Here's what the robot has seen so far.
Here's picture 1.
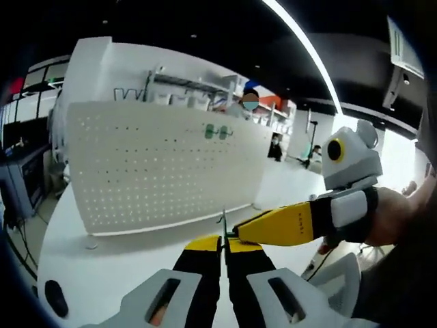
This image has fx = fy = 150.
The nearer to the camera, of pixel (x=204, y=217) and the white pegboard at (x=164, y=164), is the white pegboard at (x=164, y=164).
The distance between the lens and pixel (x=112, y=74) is 161.9 cm.
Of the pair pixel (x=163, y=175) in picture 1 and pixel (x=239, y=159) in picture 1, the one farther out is pixel (x=239, y=159) in picture 1.
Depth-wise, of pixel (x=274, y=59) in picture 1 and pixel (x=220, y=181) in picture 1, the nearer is pixel (x=220, y=181) in picture 1.
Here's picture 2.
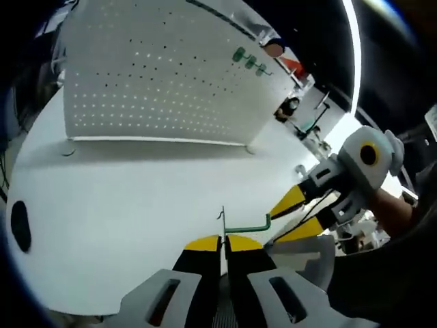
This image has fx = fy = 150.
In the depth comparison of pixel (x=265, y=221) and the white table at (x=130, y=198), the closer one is the white table at (x=130, y=198).
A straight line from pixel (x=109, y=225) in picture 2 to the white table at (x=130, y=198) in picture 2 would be 7.5 cm long.
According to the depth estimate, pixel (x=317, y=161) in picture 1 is 297.6 cm from the camera.
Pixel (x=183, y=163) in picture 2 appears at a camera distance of 39.5 cm.
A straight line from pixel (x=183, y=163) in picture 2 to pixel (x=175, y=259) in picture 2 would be 25.3 cm long.
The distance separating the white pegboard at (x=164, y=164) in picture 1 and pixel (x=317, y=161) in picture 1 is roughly 361.2 cm.
